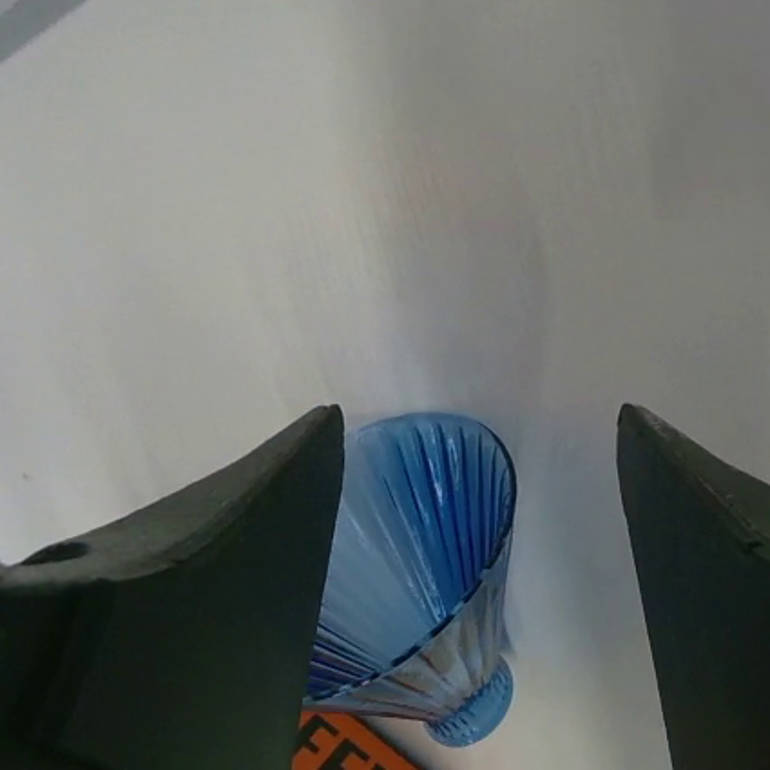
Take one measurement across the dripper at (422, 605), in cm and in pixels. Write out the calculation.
Actual size ≈ 8.8 cm
Opposite edges: (404, 717), (453, 415)
Apparent size = √((453 − 404)² + (717 − 415)²) = 306 px
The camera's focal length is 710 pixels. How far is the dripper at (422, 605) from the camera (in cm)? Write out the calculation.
Distance from the camera = focal length × actual size ÷ apparent size = 710 × 8.8 ÷ 306 = 20.4 cm
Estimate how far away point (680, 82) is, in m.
0.16
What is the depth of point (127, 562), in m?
0.07
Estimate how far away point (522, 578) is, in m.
0.22
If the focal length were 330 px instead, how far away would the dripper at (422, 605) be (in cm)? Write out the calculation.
Distance from the camera = focal length × actual size ÷ apparent size = 330 × 8.8 ÷ 306 = 9.5 cm
